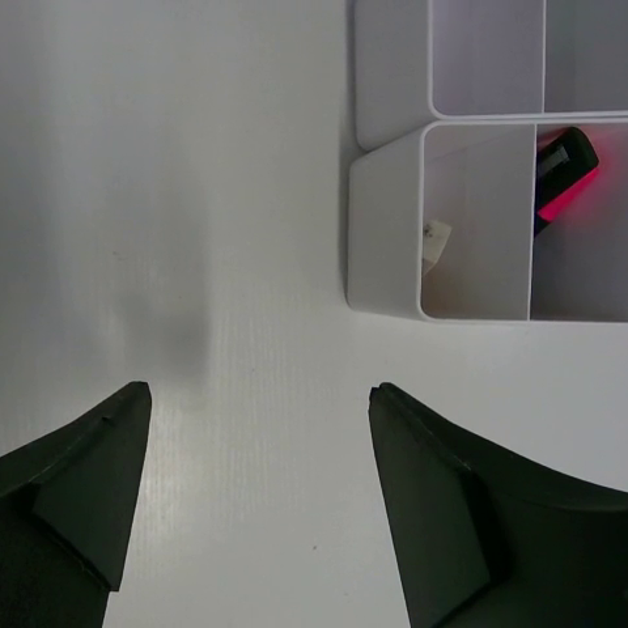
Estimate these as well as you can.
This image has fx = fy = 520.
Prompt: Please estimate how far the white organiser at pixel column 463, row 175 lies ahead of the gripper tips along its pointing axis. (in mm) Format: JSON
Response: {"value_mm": 160}

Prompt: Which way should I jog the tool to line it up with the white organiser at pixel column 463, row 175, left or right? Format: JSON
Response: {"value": "right"}

